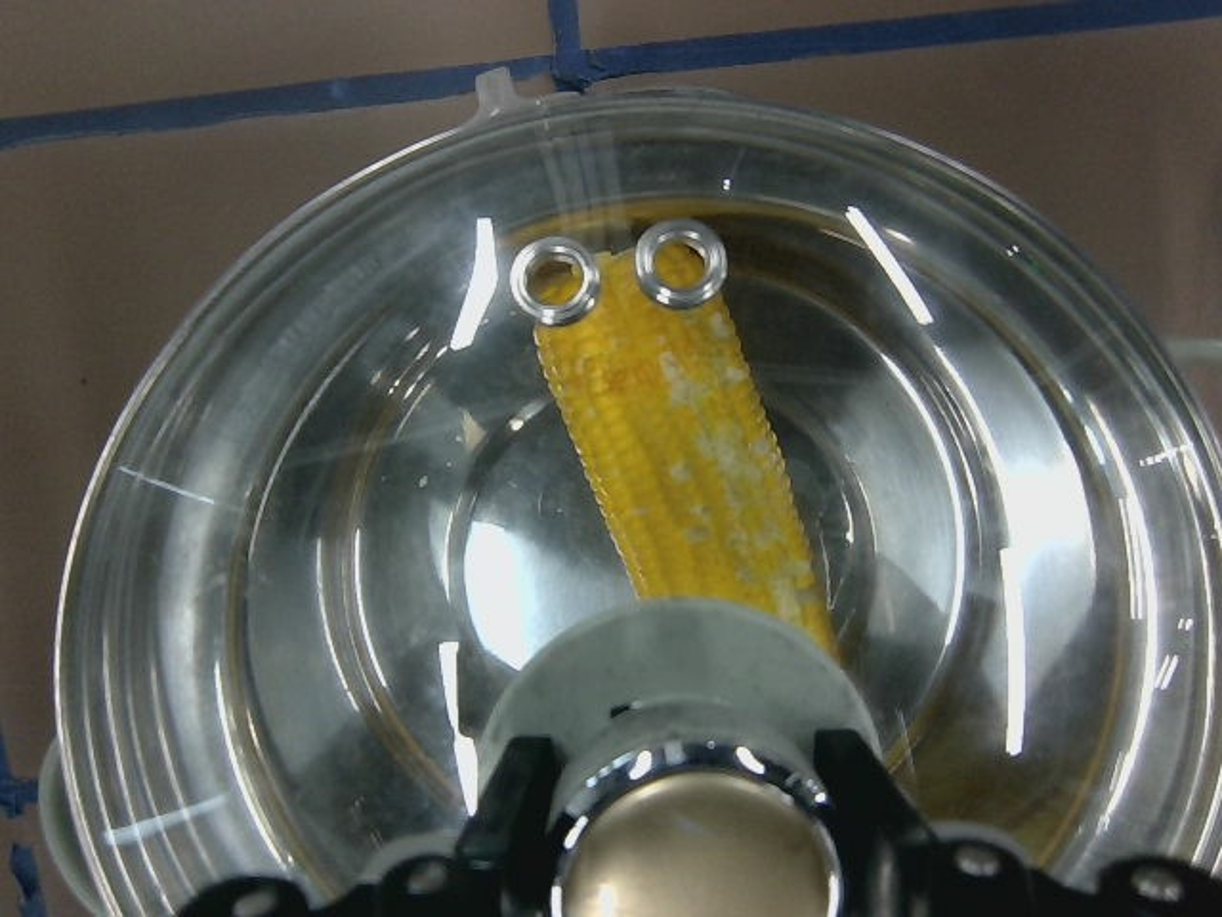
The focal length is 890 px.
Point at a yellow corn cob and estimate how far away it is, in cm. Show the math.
Position in the image: (652, 383)
Opposite edges: (598, 498), (773, 432)
Size in the image = √((773 - 598)² + (498 - 432)²) = 187 px
Physical size ≈ 4.9 cm
Distance = focal length × physical size / size in the image = 890 × 4.9 / 187 = 23.3 cm
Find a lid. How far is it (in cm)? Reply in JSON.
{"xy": [340, 524], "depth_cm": 25.1}
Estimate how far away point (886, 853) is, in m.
0.11
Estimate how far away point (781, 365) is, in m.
0.26
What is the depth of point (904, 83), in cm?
29.9
